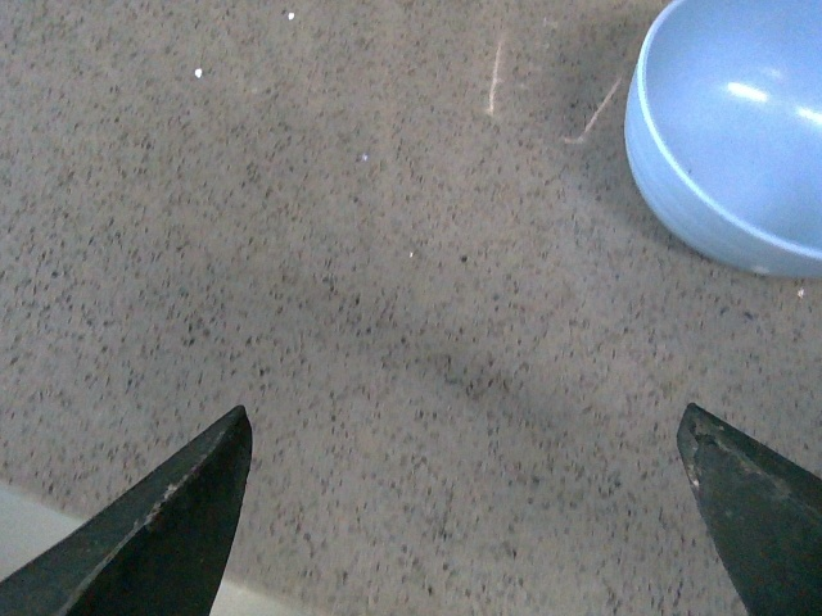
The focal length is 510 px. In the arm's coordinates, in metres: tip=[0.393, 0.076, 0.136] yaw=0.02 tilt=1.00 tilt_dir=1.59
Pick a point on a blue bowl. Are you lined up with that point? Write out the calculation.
Blue bowl: pixel (723, 116)
Spot straight below the gripper: (425, 495)
Gap right in the picture ≈ 0.146 m
Gap up in the picture ≈ 0.178 m
Picture right, in the arm's axes = (cos(yaw), sin(yaw)) = (cos(0.02), sin(0.02)) = (1.000, 0.020)
Picture up, in the arm's axes = (-sin(yaw), cos(yaw)) = (-0.020, 1.000)
Move = gap right × picture right + gap up × picture up = 0.146 × (1.000, 0.020) + 0.178 × (-0.020, 1.000) = (0.142, 0.181) m
Target = tip + move = (0.393, 0.076) + (0.142, 0.181) = (0.535, 0.257) m
Distance to move = √(0.142² + 0.181²) = 0.230 m
Lined up (within 0.02 m)? 0.230 ≥ 0.02, so no
